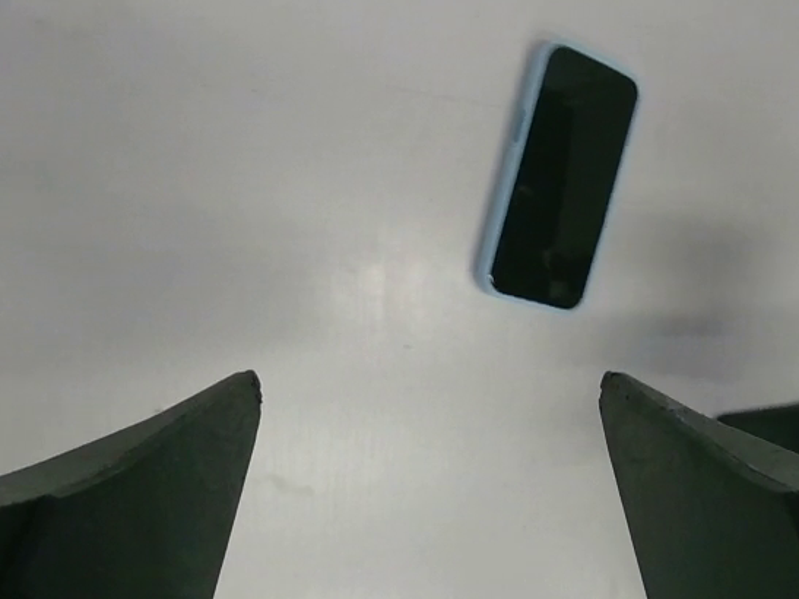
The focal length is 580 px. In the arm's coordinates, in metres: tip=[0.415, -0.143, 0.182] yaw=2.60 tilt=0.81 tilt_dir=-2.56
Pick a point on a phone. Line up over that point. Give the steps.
Phone: at (570, 127)
Spot straight below the gripper: (303, 300)
Gap right in the image ≈ 0.158 m
Gap up in the image ≈ 0.094 m
Image right, in the arm's axes = (cos(yaw), sin(yaw)) = (cos(2.60), sin(2.60)) = (-0.857, 0.516)
Image up, in the arm's axes = (-sin(yaw), cos(yaw)) = (-0.516, -0.857)
Move = gap right × image right + gap up × image up = 0.158 × (-0.857, 0.516) + 0.094 × (-0.516, -0.857) = (-0.184, 0.001) m
New position = tip + move = (0.415, -0.143) + (-0.184, 0.001) = (0.231, -0.142) m
Distance to move = √((-0.184)² + 0.001²) = 0.184 m
Lined up already (within 0.02 m)? 0.184 ≥ 0.02, so no
